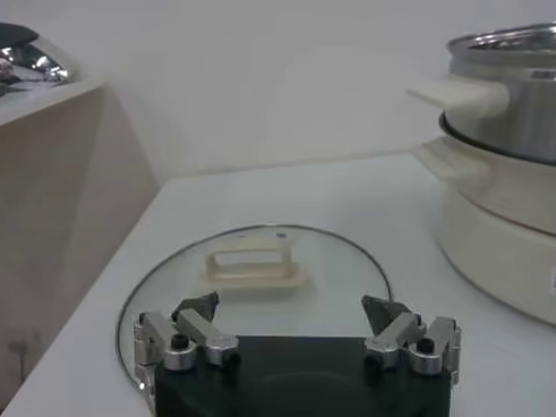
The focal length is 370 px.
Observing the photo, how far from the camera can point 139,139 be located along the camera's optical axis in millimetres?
712

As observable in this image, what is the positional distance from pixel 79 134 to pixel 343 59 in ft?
1.674

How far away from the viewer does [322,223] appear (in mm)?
512

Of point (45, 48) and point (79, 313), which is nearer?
point (79, 313)

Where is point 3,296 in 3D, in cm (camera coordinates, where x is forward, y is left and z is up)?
(90.0, 67.0, -21.4)

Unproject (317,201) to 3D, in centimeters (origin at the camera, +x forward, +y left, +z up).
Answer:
(57.1, -6.0, 1.1)

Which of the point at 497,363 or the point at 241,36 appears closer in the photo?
the point at 497,363

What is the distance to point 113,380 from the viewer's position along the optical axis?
318mm

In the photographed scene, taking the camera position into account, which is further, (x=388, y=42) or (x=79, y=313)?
(x=388, y=42)

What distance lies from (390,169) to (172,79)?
41.2cm

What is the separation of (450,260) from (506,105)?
0.195 metres

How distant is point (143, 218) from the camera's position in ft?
1.929

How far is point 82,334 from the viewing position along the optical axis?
37.3 centimetres

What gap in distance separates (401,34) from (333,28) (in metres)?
0.113

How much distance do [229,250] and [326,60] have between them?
42.1 cm

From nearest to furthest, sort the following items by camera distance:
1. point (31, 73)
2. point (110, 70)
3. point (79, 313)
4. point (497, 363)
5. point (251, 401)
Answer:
point (251, 401)
point (497, 363)
point (79, 313)
point (31, 73)
point (110, 70)

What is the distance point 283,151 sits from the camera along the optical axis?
2.334 ft

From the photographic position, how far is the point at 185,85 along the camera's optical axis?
26.14 inches

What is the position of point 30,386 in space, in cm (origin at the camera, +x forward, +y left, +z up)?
(32.2, 21.7, -15.6)

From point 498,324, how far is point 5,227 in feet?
3.051

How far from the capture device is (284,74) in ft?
2.128

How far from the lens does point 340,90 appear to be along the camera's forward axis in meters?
0.657

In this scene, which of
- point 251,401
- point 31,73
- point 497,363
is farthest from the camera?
point 31,73
